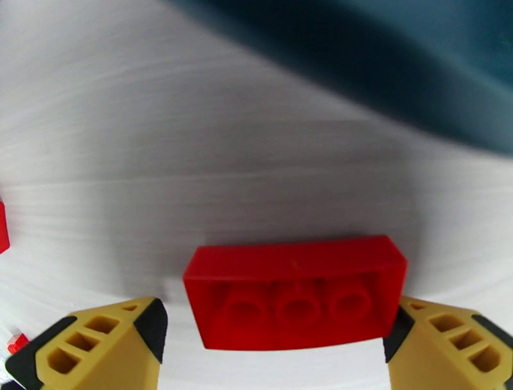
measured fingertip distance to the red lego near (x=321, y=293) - 3 centimetres
